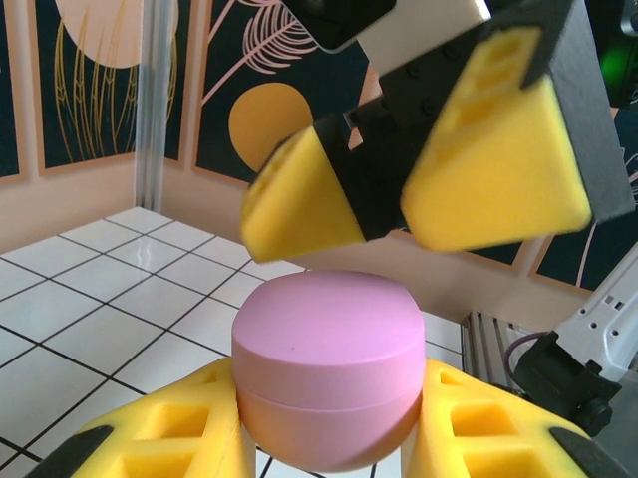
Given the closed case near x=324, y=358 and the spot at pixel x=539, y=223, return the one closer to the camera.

closed case near x=324, y=358

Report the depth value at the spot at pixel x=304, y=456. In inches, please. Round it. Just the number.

3

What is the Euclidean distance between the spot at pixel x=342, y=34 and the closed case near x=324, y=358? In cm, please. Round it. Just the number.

14

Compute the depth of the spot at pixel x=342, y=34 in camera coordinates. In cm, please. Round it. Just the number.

15

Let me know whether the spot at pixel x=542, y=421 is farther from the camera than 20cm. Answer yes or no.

no

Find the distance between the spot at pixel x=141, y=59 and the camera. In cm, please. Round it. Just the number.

75

